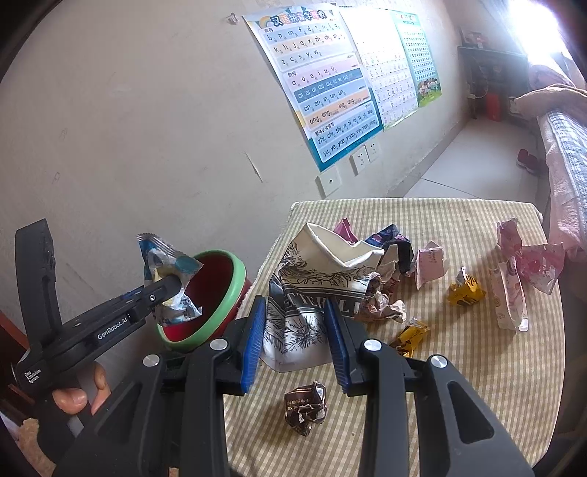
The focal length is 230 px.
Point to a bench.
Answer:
[496, 380]

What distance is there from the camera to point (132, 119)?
36.4 cm

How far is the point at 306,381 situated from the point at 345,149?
75.3cm

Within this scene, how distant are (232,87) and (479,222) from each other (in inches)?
25.07

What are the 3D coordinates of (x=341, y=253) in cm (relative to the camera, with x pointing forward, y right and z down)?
(13.0, 2.8, 0.3)

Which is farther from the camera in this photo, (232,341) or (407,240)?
(407,240)

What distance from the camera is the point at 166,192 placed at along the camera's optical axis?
49.7 cm

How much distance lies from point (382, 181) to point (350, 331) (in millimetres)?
1000

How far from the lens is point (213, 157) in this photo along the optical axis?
530mm

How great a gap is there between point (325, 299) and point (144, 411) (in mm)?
99

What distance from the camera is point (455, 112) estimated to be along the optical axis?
1172 millimetres

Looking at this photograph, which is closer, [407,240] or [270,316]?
[270,316]

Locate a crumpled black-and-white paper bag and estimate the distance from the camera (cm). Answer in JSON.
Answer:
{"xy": [316, 294], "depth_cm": 12.1}

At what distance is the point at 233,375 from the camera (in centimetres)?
6.6

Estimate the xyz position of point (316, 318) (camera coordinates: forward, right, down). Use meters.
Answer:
(0.111, 0.012, 0.036)

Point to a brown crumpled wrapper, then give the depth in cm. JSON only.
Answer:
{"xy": [306, 406], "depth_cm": 19.5}

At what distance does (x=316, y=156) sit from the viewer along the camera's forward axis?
2.316 ft

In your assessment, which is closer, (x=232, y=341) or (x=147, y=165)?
(x=232, y=341)

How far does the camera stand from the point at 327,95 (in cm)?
62.3

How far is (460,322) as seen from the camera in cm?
21.9
